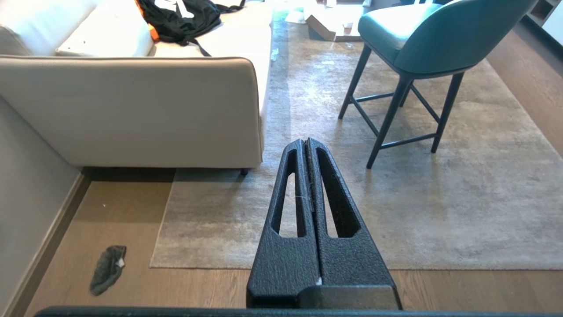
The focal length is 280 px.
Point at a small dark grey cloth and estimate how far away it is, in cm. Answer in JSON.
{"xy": [107, 270], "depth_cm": 109.5}
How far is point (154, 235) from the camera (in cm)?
119.1
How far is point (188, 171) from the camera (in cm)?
137.8
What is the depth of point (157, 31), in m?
1.310
